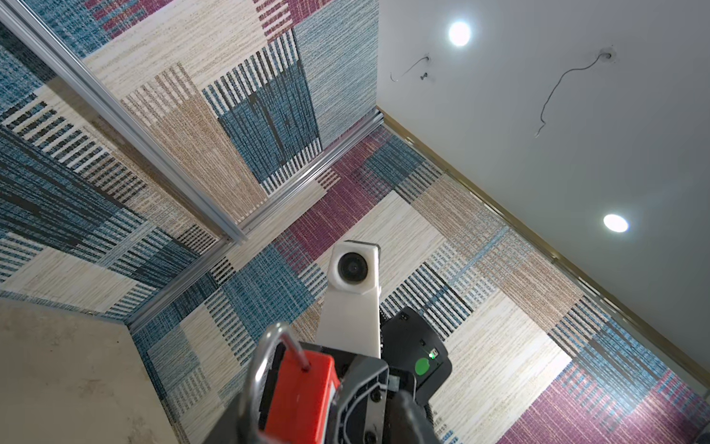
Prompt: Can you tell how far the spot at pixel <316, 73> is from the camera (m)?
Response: around 0.739 m

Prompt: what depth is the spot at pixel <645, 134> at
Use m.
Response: around 0.631 m

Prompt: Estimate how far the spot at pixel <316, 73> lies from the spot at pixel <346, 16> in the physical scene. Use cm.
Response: around 12.3 cm

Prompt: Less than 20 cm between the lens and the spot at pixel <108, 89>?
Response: no

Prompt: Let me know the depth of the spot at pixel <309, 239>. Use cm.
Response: around 91.1 cm

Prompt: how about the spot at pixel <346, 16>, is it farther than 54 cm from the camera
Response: yes

